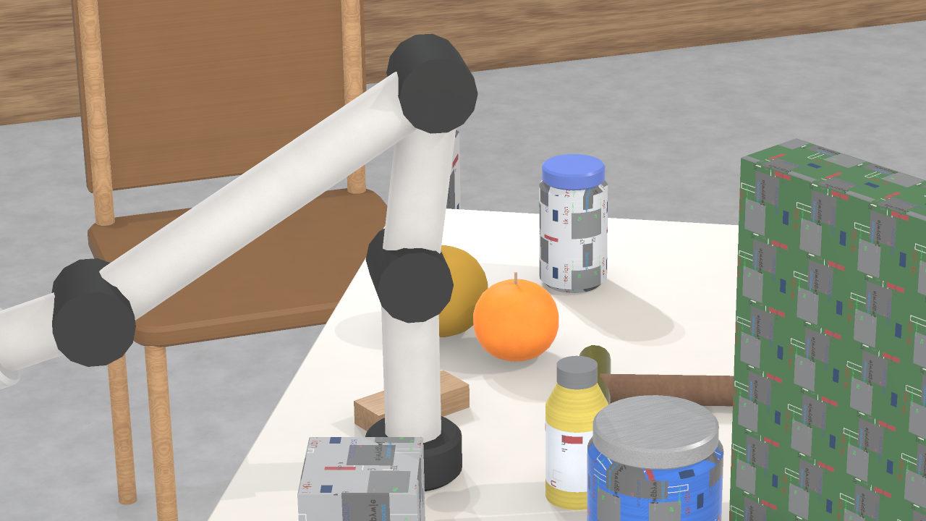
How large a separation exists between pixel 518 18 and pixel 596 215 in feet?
11.339

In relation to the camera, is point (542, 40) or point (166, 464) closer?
point (166, 464)

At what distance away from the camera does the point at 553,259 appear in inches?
81.47

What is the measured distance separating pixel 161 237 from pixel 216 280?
62.56 inches

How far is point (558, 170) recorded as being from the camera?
2.046 m

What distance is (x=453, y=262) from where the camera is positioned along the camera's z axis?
1.965 meters

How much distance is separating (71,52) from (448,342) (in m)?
3.338

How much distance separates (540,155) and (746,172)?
3.371 meters

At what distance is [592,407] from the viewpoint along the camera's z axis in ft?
5.531

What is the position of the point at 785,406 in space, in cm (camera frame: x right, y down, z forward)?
(22.4, 10.1, 161.1)

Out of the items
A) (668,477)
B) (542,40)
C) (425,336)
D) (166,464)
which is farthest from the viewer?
(542,40)

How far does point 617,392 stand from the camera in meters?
1.856

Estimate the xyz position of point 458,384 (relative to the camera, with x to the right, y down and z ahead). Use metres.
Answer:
(-0.004, 0.100, 1.864)

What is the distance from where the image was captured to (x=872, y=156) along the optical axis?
16.107 feet

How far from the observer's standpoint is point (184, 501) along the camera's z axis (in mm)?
3557

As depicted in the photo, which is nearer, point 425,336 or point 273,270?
point 425,336

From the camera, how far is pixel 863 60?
217.20 inches
